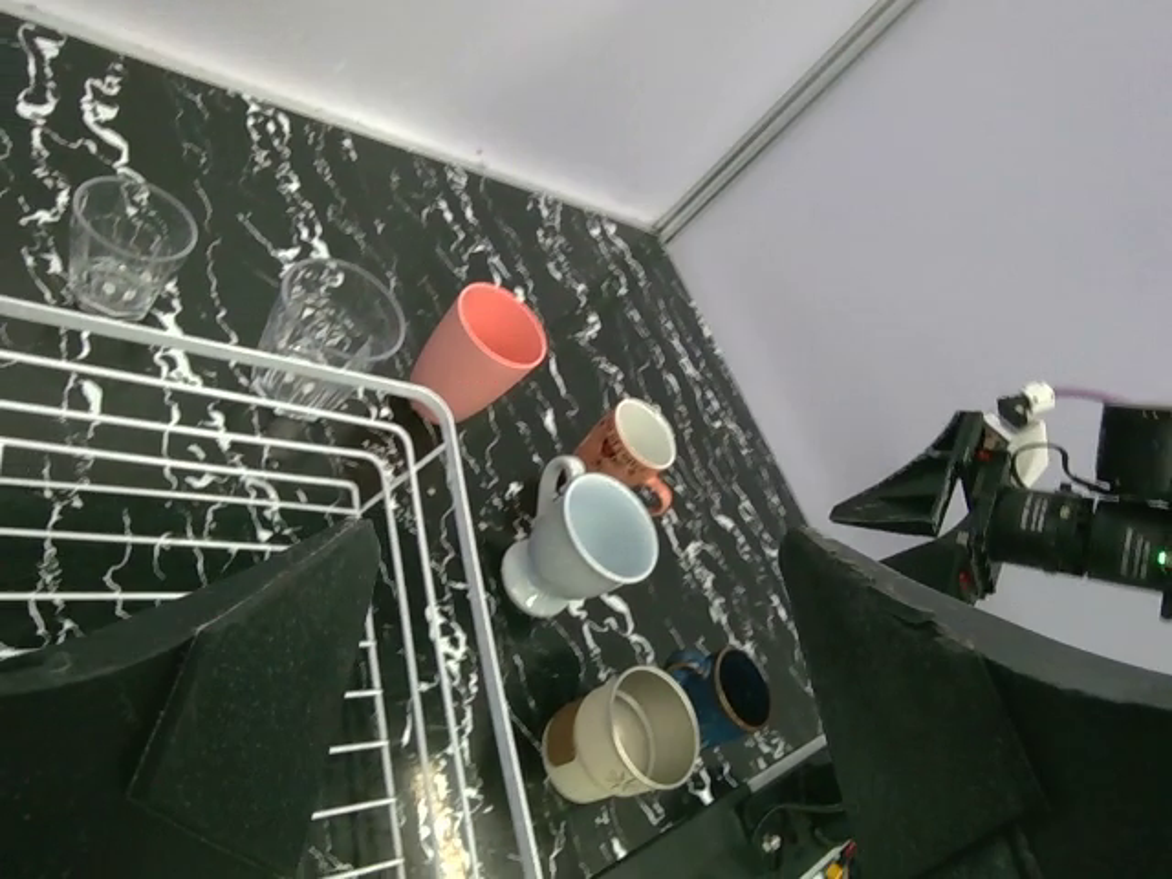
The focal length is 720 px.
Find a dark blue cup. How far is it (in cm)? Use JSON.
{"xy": [726, 687], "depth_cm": 55.8}
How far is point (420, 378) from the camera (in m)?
0.562
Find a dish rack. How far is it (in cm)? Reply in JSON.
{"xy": [176, 477], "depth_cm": 42.9}
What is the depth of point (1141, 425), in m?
0.441
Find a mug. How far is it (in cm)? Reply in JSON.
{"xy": [579, 548], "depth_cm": 48.2}
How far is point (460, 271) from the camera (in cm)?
71.6
